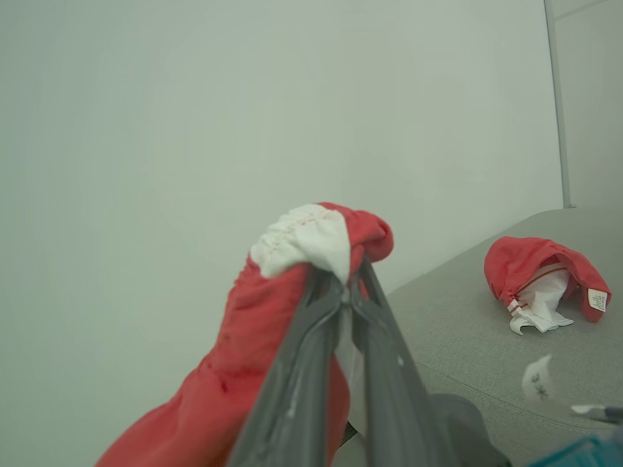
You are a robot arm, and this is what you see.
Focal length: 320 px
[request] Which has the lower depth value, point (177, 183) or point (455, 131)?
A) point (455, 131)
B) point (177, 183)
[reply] B)
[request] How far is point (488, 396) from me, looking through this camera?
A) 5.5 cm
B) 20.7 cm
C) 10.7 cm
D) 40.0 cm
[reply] D)
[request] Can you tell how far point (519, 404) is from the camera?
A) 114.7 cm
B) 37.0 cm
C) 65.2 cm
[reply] B)
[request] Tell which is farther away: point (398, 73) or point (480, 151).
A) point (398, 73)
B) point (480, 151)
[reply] B)
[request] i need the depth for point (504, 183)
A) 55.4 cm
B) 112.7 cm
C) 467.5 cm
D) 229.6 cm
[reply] B)
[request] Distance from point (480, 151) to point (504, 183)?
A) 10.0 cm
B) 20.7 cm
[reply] B)
